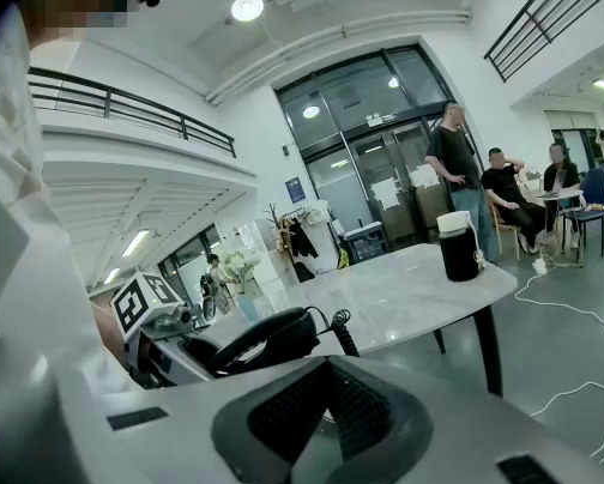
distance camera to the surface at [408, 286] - 0.409 m.
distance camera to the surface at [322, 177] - 3.362 m.
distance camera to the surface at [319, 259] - 3.240 m.
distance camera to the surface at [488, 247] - 1.261 m.
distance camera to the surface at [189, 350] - 0.209 m.
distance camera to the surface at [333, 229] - 3.180 m.
